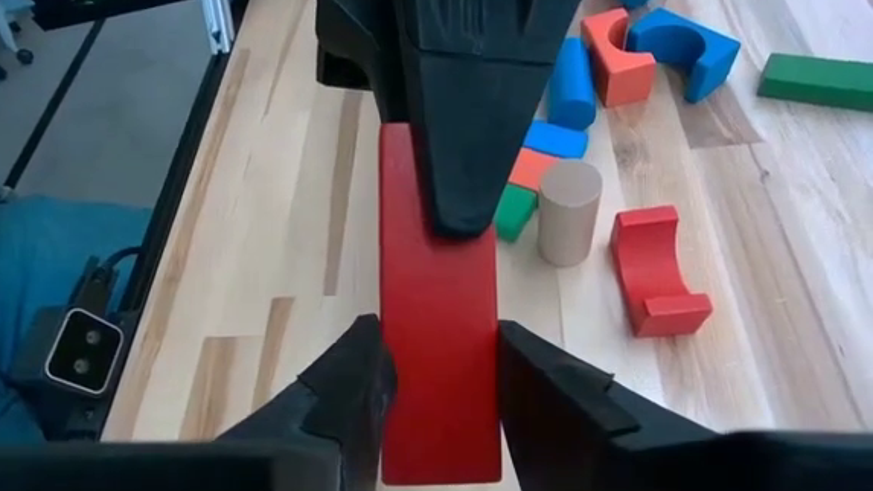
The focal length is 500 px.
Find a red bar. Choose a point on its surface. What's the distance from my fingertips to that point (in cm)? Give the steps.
Where the fingertips would meet: at (441, 338), depth ~ 10.9 cm
Red bar: at (438, 275), depth ~ 10.1 cm
Ahead = object depth - fingertip depth = 10.1 - 10.9 = -0.8 cm
Right of the fingertips ~ -0.1 cm
Down from the fingertips ~ -1.4 cm
Total distance = sqrt(ahead**2 + right**2 + down**2) = sqrt((-0.8)**2 + (-0.1)**2 + (-1.4)**2) = 1.6 cm
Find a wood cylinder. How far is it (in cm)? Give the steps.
Pixel: (570, 192)
Edges: (538, 210), (596, 216)
Size in the image = sqrt((596 - 538)**2 + (216 - 210)**2) = 58 px
Physical size ~ 2.8 cm
Depth = focal length * physical size / size in the image = 500 * 2.8 / 58 = 24.1 cm
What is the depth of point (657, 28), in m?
0.323
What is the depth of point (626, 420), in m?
0.061
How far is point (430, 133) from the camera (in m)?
0.097
